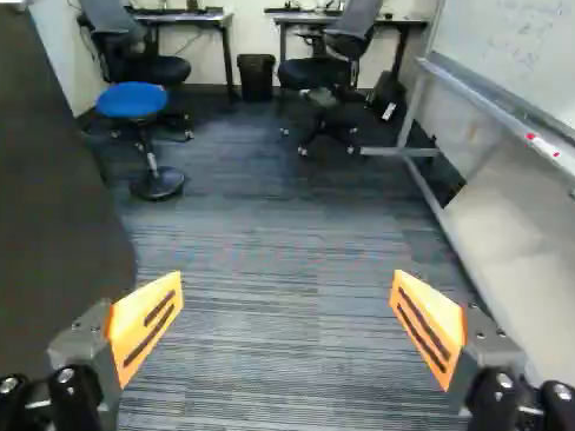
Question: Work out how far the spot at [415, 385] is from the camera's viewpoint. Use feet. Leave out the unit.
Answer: 3.1

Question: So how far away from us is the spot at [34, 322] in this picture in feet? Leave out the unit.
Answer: 1.9

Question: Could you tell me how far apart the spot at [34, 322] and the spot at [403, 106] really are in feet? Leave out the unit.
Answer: 9.4

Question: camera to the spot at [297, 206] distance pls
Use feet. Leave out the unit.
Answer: 5.3

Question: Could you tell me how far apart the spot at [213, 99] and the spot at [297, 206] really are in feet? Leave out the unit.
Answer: 6.4

